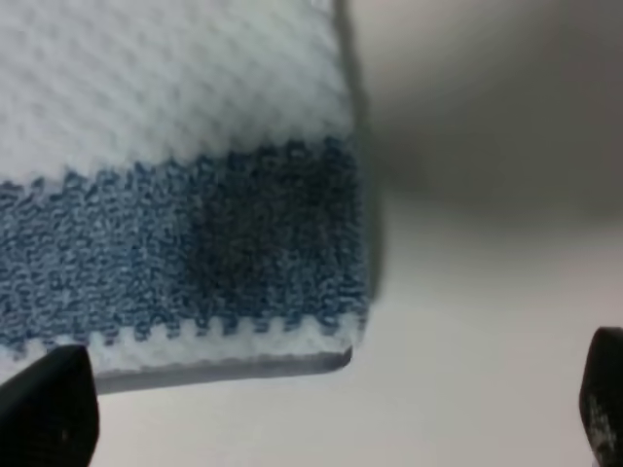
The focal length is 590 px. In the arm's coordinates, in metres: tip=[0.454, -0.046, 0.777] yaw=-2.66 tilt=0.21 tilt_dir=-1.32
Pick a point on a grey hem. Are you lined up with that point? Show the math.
Grey hem: at (224, 368)
Spot straight below the gripper: (323, 332)
Gap right in the picture ≈ -0.026 m
Gap up in the picture ≈ -0.010 m
Picture right, in the arm's axes = (cos(yaw), sin(yaw)) = (cos(-2.66), sin(-2.66)) = (-0.886, -0.463)
Picture up, in the arm's axes = (-sin(yaw), cos(yaw)) = (0.463, -0.886)
Move = gap right × picture right + gap up × picture up = -0.026 × (-0.886, -0.463) + (-0.010) × (0.463, -0.886) = (0.018, 0.021) m
New position = tip + move = (0.454, -0.046) + (0.018, 0.021) = (0.472, -0.025) m
Length of the move = √(0.018² + 0.021²) = 0.028 m
Lined up (within 0.02 m)? 0.028 ≥ 0.02, so no
